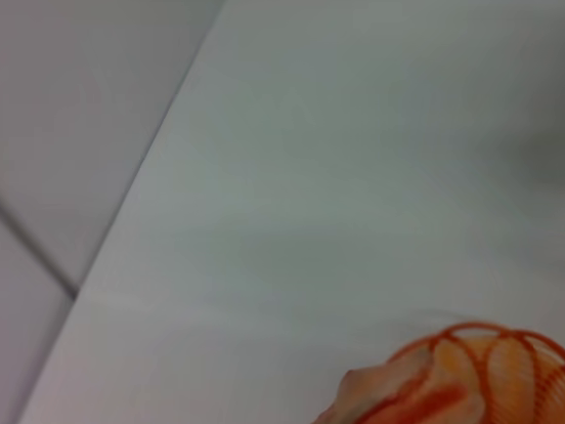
Operator: Distance from the surface at <163, 245> to the grey wall at <47, 117>? Report lengths in inches. A rough figure will do.
Robot: About 5 inches
Operator: distance camera the grey wall at <47, 117>
Report lengths in inches. A rough figure will do.
Robot: About 16 inches
Operator: Camera-to-surface at <410, 85> range? Report lengths in inches. A rough figure will do.
Robot: About 20 inches
Operator: What distance is the surface at <267, 397> from the camera at? Report lengths in inches. A rough figure will do.
Robot: About 14 inches
Operator: Please tell me whether the surface at <400, 176> or the surface at <307, 62> is farther from the camera.
Robot: The surface at <307, 62>
Operator: If you measured straight from the surface at <420, 287> to the surface at <130, 382> with a ruler, what would you get? Report lengths in inches. A rough figure will do.
Robot: About 7 inches
Operator: Who's closer to the camera, the surface at <163, 245> or the surface at <130, 382>?
Robot: The surface at <130, 382>
